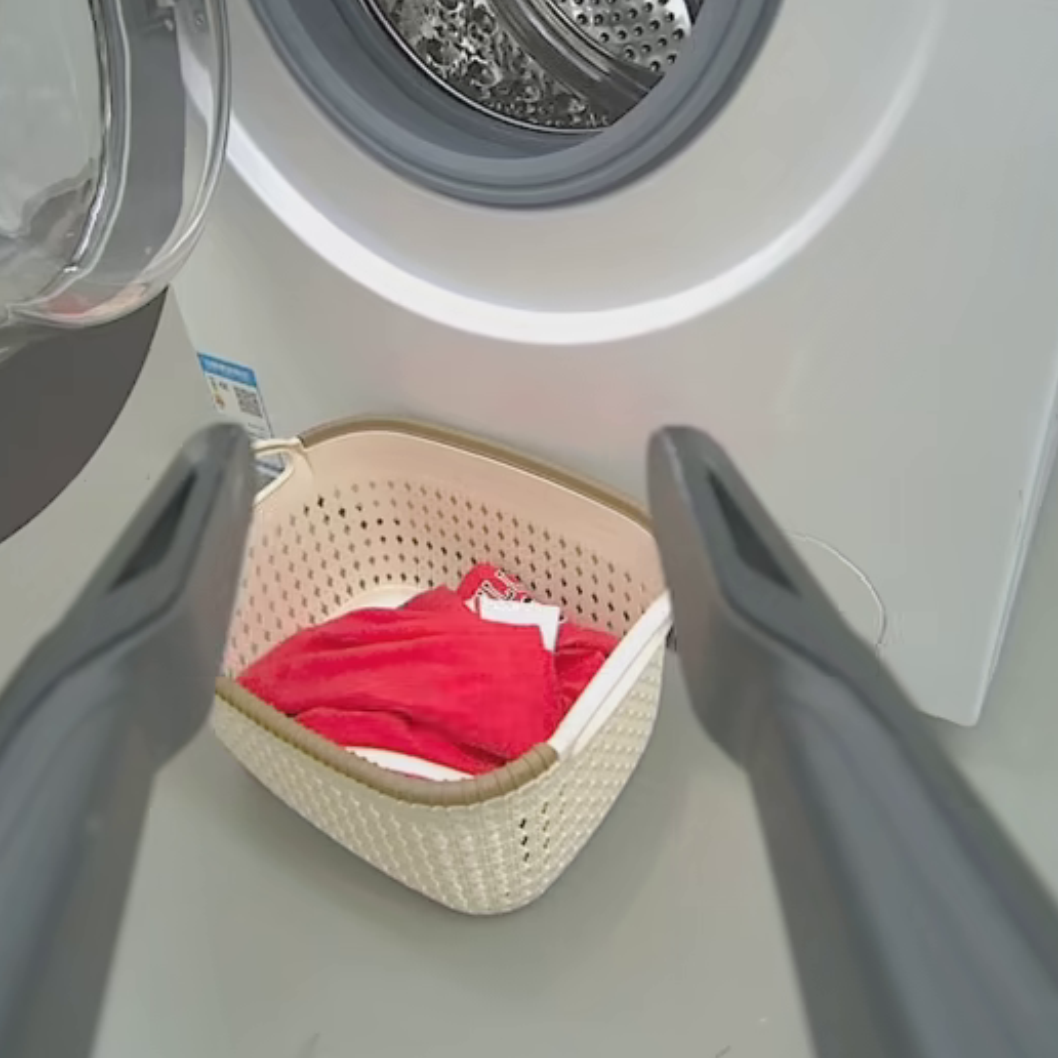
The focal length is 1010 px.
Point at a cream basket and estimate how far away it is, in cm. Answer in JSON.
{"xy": [398, 501], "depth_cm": 69.3}
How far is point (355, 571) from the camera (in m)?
0.72
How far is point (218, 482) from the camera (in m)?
0.10
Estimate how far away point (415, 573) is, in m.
0.71
